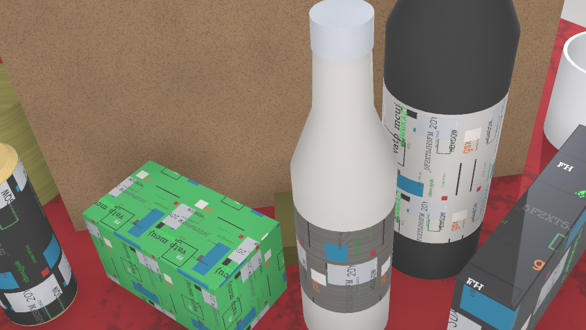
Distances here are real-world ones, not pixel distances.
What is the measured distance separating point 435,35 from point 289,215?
0.665 ft

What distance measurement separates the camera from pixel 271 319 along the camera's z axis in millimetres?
435

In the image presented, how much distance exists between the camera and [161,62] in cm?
41.8

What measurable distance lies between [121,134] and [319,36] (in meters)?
0.224

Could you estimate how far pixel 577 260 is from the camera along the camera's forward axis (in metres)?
0.452

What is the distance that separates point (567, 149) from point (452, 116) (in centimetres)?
11.2

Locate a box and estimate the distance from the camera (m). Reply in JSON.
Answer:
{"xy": [188, 249], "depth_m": 0.393}

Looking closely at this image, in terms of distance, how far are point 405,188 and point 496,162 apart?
149 millimetres

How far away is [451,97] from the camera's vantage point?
34.5 cm

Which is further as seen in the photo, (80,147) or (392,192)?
(80,147)

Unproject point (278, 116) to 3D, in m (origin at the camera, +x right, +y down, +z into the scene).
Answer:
(-0.010, -0.036, 0.459)

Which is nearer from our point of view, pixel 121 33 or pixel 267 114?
pixel 121 33

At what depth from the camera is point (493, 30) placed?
12.88 inches

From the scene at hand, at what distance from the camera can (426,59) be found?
335 mm

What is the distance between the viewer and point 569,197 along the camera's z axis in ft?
1.249

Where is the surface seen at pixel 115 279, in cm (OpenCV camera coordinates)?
(-13.4, 8.6, 46.4)

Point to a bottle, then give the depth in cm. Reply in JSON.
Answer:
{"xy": [344, 178], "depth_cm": 31.8}

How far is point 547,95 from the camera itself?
2.006ft

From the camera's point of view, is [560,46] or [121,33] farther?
[560,46]
